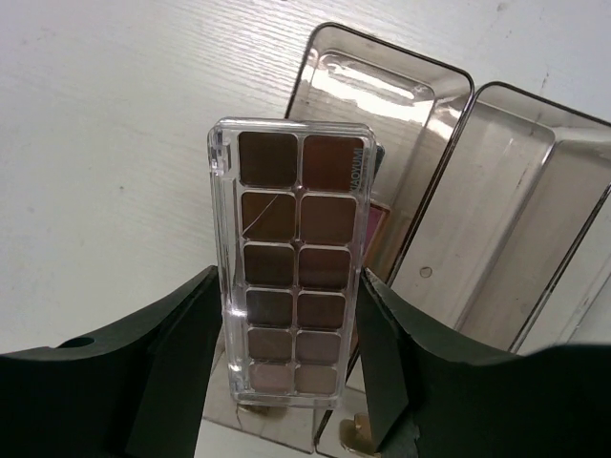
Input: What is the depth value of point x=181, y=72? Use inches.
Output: Around 9.0 in
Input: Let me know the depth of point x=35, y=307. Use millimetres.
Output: Around 283 mm
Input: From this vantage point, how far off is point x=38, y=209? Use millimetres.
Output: Around 259 mm
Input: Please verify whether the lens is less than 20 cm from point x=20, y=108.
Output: No
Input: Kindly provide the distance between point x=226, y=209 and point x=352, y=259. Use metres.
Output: Around 0.048 m
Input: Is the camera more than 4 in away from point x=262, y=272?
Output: Yes
